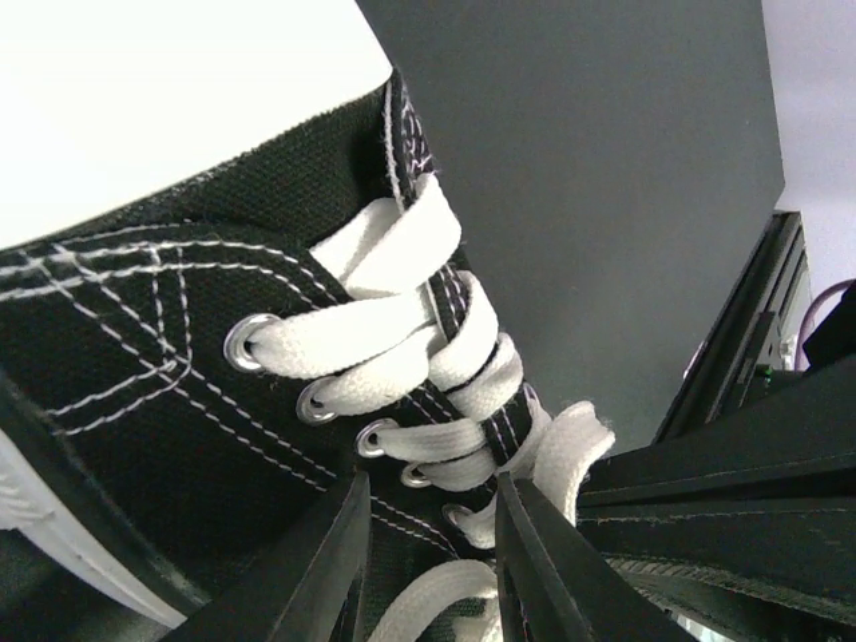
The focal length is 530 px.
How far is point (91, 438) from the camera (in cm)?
6.7
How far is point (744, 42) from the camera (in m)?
0.420
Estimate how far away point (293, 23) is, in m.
0.075
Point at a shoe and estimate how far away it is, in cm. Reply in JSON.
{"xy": [274, 327], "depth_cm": 7.3}
